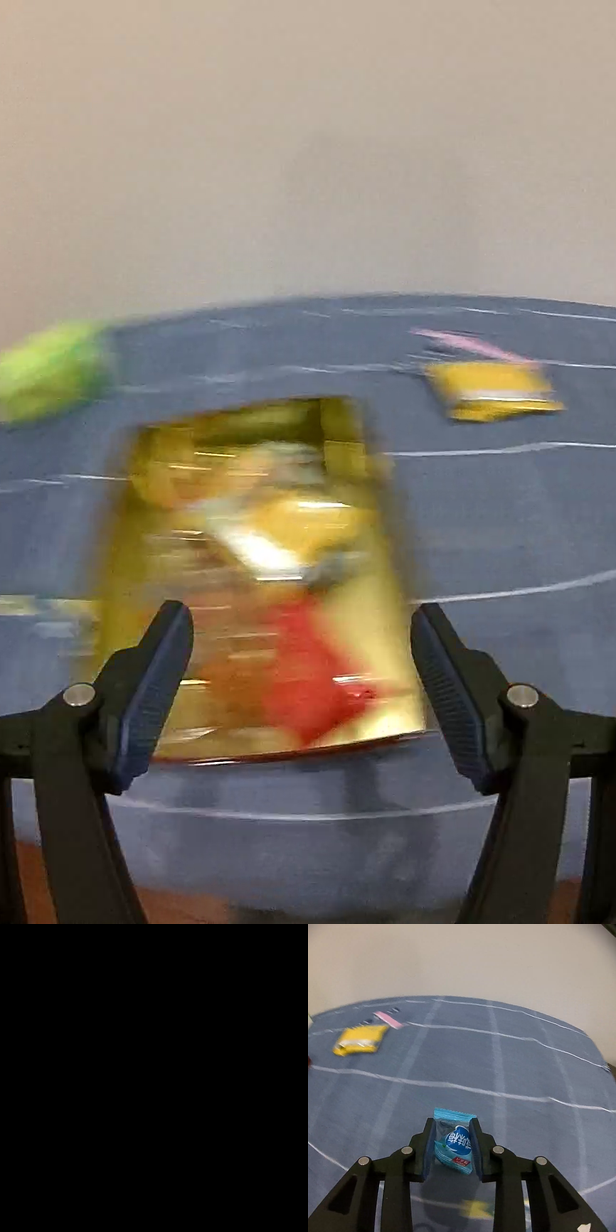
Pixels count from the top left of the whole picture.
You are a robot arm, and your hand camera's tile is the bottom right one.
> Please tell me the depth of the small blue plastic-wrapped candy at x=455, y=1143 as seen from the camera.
10.9 centimeters
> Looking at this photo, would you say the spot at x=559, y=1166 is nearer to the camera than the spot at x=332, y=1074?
yes
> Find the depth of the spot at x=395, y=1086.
17.2 centimeters
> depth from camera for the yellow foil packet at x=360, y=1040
19.8 centimeters
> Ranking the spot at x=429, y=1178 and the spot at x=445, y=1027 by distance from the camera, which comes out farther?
the spot at x=445, y=1027
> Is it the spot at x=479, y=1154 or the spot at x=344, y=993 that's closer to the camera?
the spot at x=479, y=1154
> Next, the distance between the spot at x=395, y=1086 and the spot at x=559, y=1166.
22.6 centimeters
